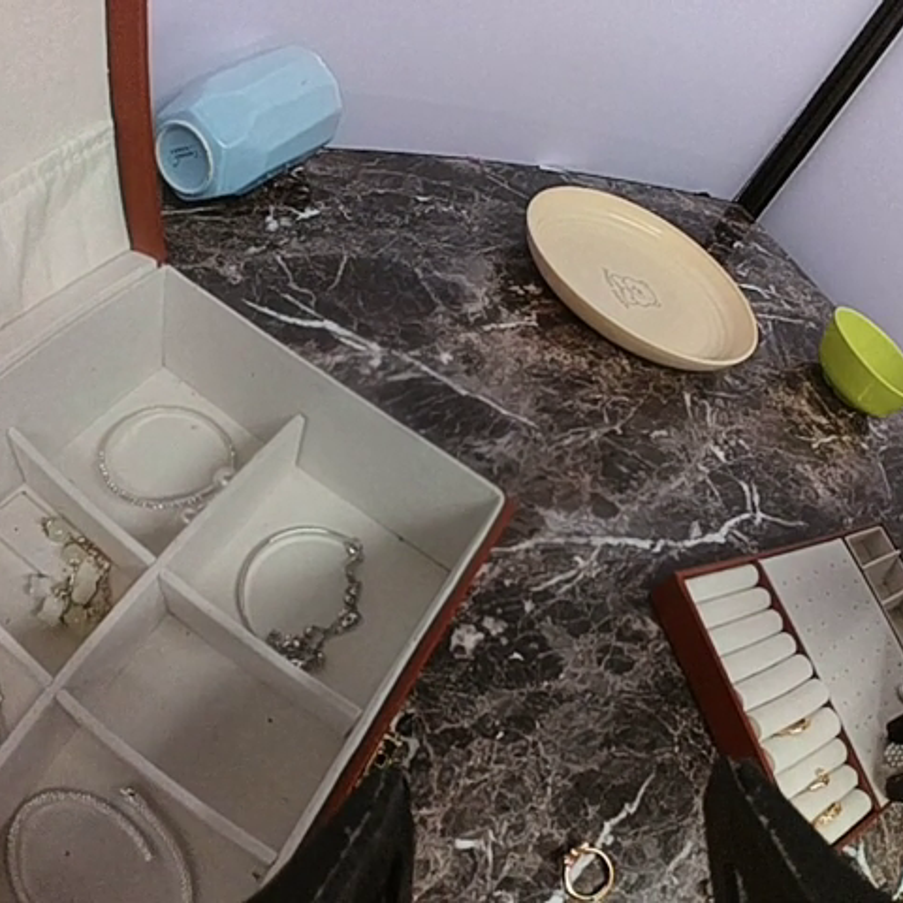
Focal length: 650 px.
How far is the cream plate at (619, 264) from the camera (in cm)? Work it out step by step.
Actual size ≈ 19.3 cm
Opposite edges: (531, 204), (746, 357)
Size in the image = √((746 − 531)² + (357 − 204)²) = 264 px
Depth = focal length × actual size ÷ size in the image = 650 × 19.3 ÷ 264 = 47.5 cm
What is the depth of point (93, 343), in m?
0.199
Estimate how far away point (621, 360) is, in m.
0.421
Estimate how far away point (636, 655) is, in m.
0.284
